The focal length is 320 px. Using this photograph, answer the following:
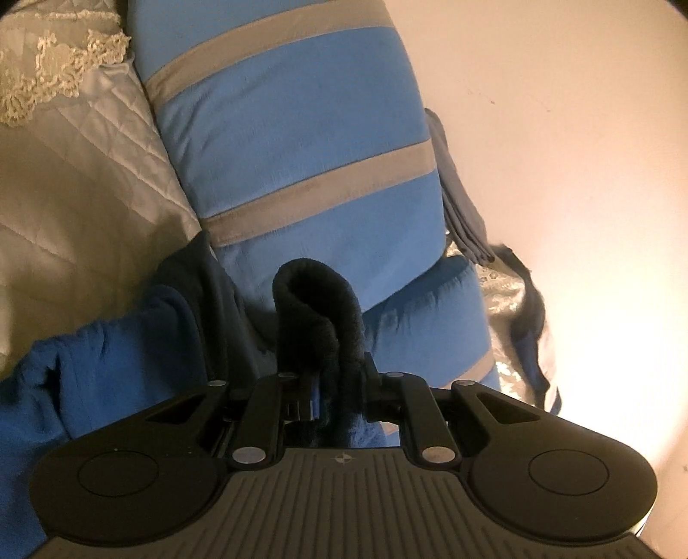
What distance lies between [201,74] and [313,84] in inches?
4.88

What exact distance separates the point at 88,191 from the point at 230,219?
16.9 centimetres

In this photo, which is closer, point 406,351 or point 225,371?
point 225,371

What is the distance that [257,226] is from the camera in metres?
0.349

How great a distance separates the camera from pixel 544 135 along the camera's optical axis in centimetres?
60.9

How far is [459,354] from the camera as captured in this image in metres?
0.479

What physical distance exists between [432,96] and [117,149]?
638 mm

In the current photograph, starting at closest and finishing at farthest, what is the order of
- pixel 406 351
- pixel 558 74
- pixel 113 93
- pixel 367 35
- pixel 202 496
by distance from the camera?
pixel 202 496 → pixel 113 93 → pixel 367 35 → pixel 406 351 → pixel 558 74

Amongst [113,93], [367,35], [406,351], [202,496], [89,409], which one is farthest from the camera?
[406,351]

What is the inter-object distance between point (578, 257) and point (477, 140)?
431 mm

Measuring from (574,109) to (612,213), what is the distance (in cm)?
30.4

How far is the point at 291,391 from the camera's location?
9.7 centimetres

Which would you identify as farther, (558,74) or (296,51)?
(558,74)

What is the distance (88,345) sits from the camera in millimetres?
132

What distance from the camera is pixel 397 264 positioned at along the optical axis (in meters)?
0.429

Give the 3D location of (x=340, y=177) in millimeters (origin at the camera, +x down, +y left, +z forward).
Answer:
(-126, 3, 349)

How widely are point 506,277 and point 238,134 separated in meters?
0.534

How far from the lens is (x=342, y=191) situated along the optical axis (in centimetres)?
35.5

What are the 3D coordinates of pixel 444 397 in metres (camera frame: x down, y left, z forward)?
(0.033, -0.031, 0.093)

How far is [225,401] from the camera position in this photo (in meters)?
0.088

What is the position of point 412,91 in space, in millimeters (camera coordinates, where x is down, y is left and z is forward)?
(-252, -88, 348)

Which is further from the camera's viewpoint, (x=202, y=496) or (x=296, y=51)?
(x=296, y=51)

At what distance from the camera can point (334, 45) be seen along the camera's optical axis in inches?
11.36
